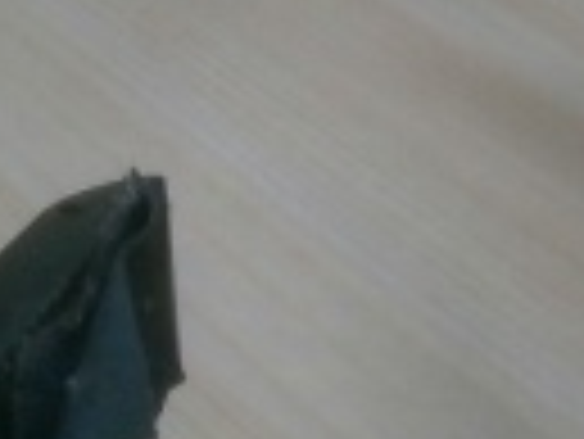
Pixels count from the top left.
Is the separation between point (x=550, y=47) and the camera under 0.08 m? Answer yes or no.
no
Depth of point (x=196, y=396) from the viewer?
0.170 m from the camera.
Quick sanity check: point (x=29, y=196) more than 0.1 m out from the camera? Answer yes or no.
yes
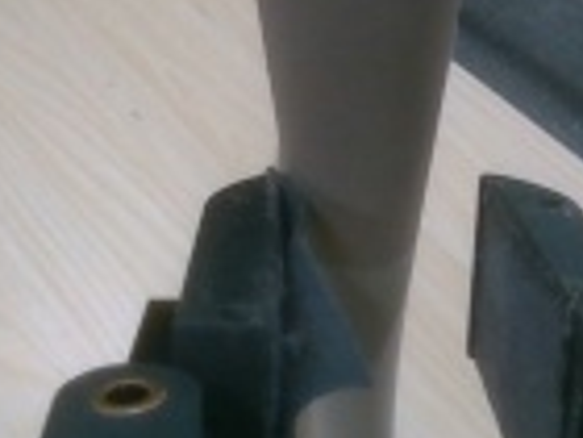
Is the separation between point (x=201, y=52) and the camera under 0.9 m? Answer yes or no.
yes
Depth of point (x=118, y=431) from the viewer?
0.064 m from the camera.
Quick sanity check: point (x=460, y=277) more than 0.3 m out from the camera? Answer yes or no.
yes
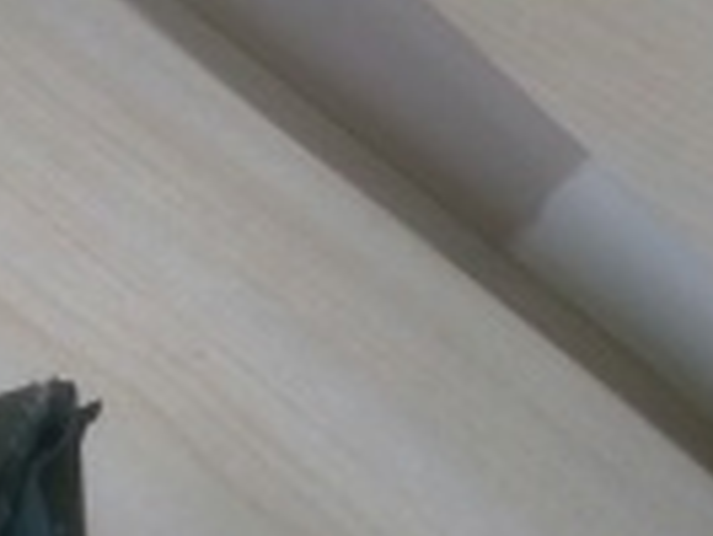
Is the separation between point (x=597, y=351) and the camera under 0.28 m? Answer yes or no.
yes
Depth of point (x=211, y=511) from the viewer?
0.139 m from the camera.
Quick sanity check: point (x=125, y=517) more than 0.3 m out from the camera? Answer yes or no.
no
